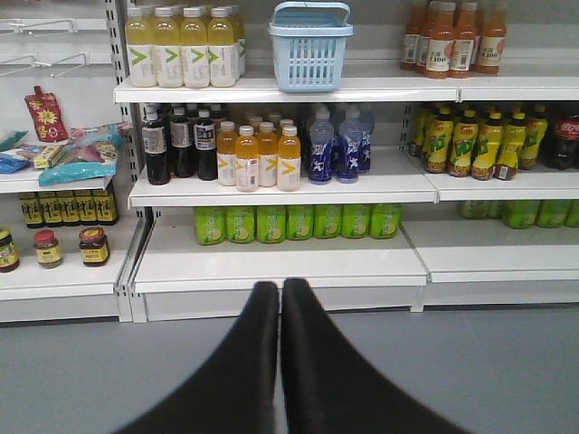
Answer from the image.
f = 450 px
**Please compute the straight-line distance between the surface at column 307, row 413 and the basket @ column 310, row 52. I need it in m. Answer in JSON.**
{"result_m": 1.08}

**Depth estimate for the surface at column 307, row 413, please. I need it in m. Answer in JSON.**
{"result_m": 0.06}

**Say which is nearer to the lens: the basket @ column 310, row 52 or the surface at column 60, row 261. Answer in JSON.**
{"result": "basket @ column 310, row 52"}

**Of the surface at column 212, row 385 and the surface at column 27, row 93, which is a longer way from the camera? Answer in JSON.**
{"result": "surface at column 27, row 93"}

**Which of these two is further from the camera: the surface at column 474, row 70, the surface at column 475, row 210? Answer in JSON.**
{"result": "surface at column 475, row 210"}

**Roughly how far is the surface at column 474, row 70 from the surface at column 76, row 257 in the actual scene (m)? Answer in JSON.**
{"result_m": 1.37}

